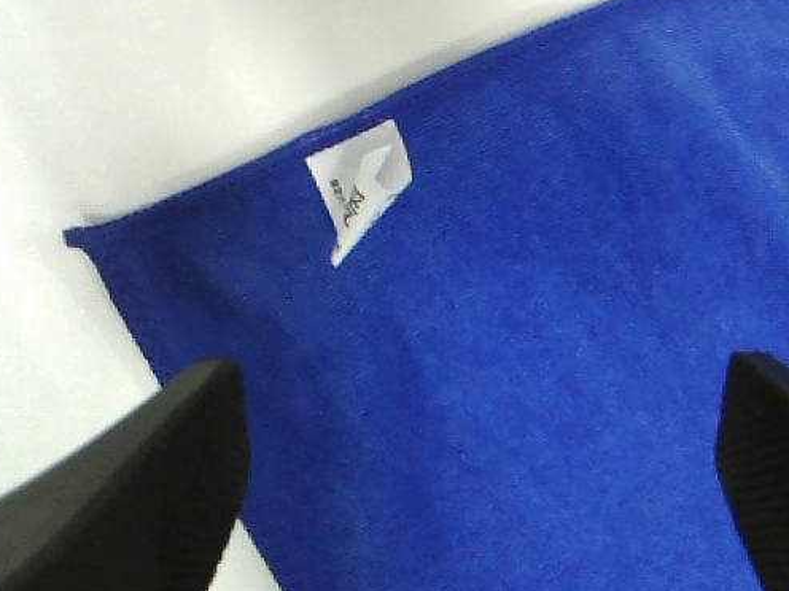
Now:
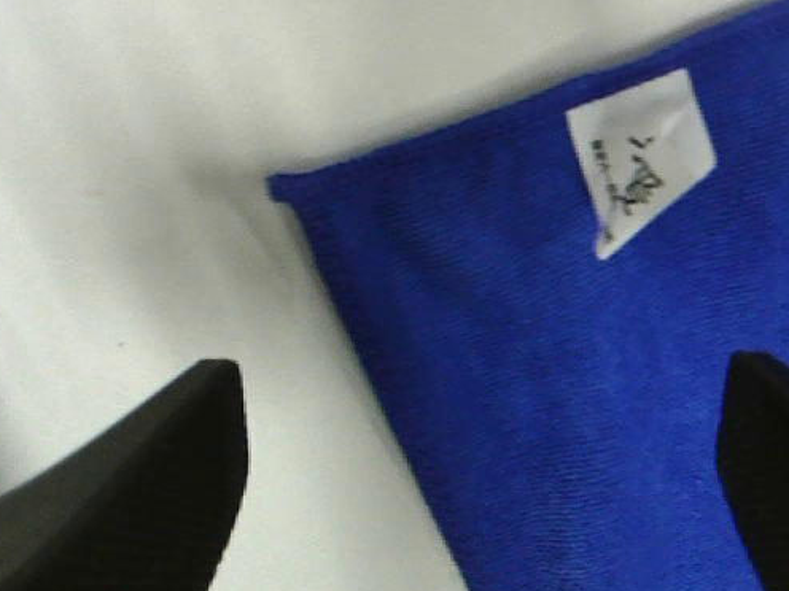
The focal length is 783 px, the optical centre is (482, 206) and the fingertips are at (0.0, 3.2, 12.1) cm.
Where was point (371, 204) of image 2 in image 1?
[154, 246]
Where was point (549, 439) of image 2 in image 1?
[327, 431]
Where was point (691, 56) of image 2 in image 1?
[394, 110]
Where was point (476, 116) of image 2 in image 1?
[233, 170]
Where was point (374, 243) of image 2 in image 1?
[162, 280]
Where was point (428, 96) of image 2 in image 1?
[195, 158]
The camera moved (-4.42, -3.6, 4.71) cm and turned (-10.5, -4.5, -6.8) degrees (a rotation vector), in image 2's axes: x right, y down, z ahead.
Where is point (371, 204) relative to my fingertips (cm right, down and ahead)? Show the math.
In image 1: (154, 246)
Lens distortion: small
Without the rotation = (154, 246) rotated by (10.5, 4.5, 6.8) degrees = (227, 68)
Disparity in x = 227 - 371 = -144 px
Pixels from centre = 227 - 482 = -255 px
Depth = (focal length * move right - pixels from centre * move ahead) / disparity = (783 * (-4.42) - (-255) * 4.71) / (-144) = (-3460.86 - (-1201.05)) / (-144) = -2259.81 / (-144) = 15.7 cm
Right of the camera = (x - centre x) * depth / focal length = (371 - 482) * 15.7 / 783 = -2.2 cm
Down from the camera = (y - centre y) * depth / focal length = (204 - 206) * 15.7 / 783 = 0.0 cm
Offset = (right, down, depth) - fingertips = (-2.2, 0.0, 15.7) - (0.0, 3.2, 12.1) = (-2.2, -3.2, 3.6) cm
Is that point where the fingertips would close? no
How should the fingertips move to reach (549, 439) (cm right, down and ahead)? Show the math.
In image 1: (327, 431)
Lens distortion: small
Without the rotation = (327, 431) rotated by (10.5, 4.5, 6.8) degrees = (378, 265)
Disparity in y = 265 - 439 = -174 px
Pixels from centre = 265 - 206 = 59 px
Depth = (focal length * move down - pixels from centre * move ahead) / disparity = (783 * (-3.6) - 59 * 4.71) / (-174) = (-2818.8 - 277.89) / (-174) = -3096.69 / (-174) = 17.8 cm
Right of the camera = (x - centre x) * depth / focal length = (549 - 482) * 17.8 / 783 = 1.5 cm
Down from the camera = (y - centre y) * depth / focal length = (439 - 206) * 17.8 / 783 = 5.3 cm
Offset = (right, down, depth) - fingertips = (1.5, 5.3, 17.8) - (0.0, 3.2, 12.1) = (1.5, 2.1, 5.7) cm
Is that point where the fingertips would close? no
